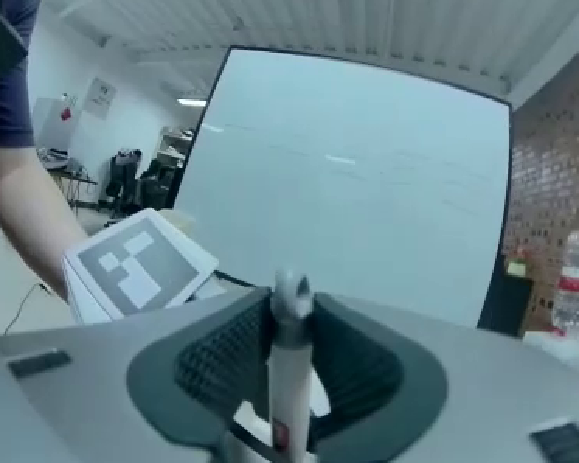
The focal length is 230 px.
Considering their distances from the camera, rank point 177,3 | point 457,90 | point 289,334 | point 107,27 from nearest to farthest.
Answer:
point 289,334, point 457,90, point 177,3, point 107,27

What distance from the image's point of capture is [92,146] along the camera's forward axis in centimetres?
273.9

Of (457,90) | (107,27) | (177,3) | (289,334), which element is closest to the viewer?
(289,334)

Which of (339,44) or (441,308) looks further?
(339,44)

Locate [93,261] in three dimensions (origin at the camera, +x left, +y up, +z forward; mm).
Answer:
(115, -24, 120)

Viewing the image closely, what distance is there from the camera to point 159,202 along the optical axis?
1673 mm

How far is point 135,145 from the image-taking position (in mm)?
3387

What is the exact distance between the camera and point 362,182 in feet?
2.299

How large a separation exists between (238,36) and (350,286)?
2.822 m

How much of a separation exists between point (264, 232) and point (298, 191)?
17.1 centimetres

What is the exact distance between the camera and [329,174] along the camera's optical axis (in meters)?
0.715

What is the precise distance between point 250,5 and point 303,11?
537 millimetres

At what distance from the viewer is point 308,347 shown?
0.113 metres

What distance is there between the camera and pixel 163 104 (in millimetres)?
3514

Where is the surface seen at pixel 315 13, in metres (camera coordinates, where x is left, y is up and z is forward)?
(-0.240, 1.920, 1.489)

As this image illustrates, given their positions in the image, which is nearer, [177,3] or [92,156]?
[177,3]

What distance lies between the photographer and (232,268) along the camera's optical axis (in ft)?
2.600

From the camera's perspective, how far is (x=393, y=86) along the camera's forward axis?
0.655m

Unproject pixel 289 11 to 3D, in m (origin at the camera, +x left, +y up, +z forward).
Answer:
(0.007, 1.987, 1.529)

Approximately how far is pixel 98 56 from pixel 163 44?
104.3 centimetres

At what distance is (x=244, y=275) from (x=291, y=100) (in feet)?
2.037

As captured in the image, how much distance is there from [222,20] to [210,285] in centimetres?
287.4

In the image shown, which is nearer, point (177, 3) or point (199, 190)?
point (199, 190)
